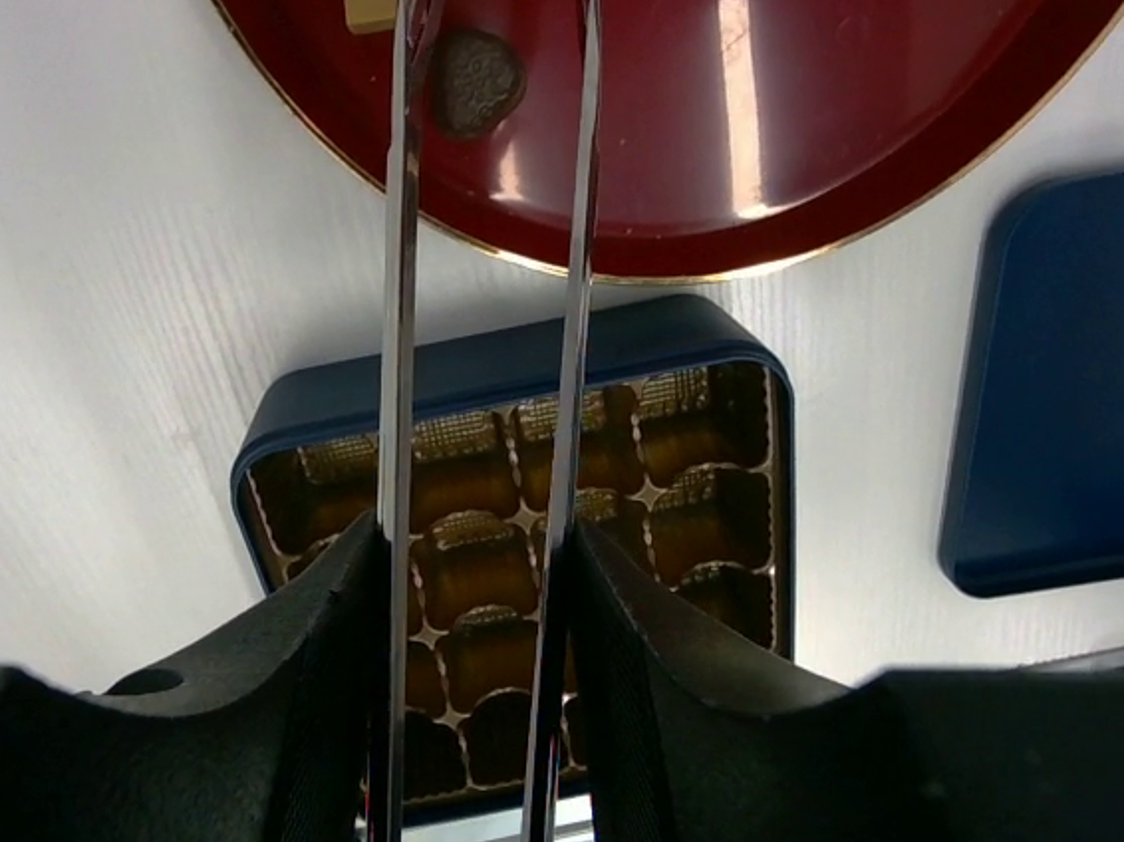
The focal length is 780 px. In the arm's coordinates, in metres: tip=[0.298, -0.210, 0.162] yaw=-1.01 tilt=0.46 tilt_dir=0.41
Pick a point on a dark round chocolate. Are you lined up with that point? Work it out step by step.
Dark round chocolate: pixel (477, 80)
Where the gripper would land: (445, 316)
Gap right in the image ≈ 0.011 m
Gap up in the image ≈ 0.079 m
Image right, in the arm's axes = (cos(yaw), sin(yaw)) = (cos(-1.01), sin(-1.01)) = (0.532, -0.847)
Image up, in the arm's axes = (-sin(yaw), cos(yaw)) = (0.847, 0.532)
Move = gap right × image right + gap up × image up = 0.011 × (0.532, -0.847) + 0.079 × (0.847, 0.532) = (0.073, 0.033) m
Goal = tip + move = (0.298, -0.210) + (0.073, 0.033) = (0.371, -0.177) m
Distance to move = √(0.073² + 0.033²) = 0.080 m
Lined up (within 0.02 m)? 0.080 ≥ 0.02, so no
